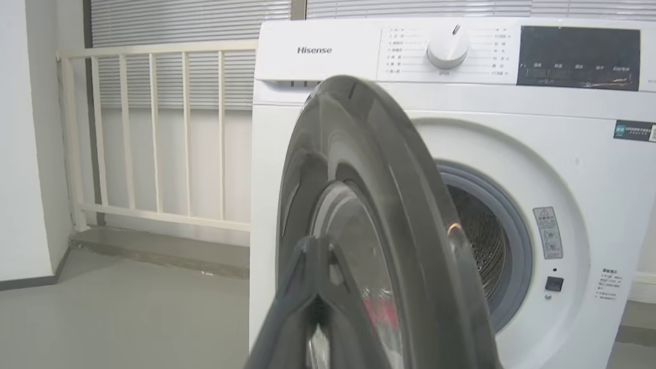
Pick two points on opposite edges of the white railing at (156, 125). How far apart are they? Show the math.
Physical span: about 87.0 cm
Edge pixels: (156, 220), (157, 44)
Apparent span = sqrt((157 - 156)^2 + (220 - 44)^2) = 176 px
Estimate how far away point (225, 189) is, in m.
1.572
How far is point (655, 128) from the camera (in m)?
0.392
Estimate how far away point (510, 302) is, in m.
0.496
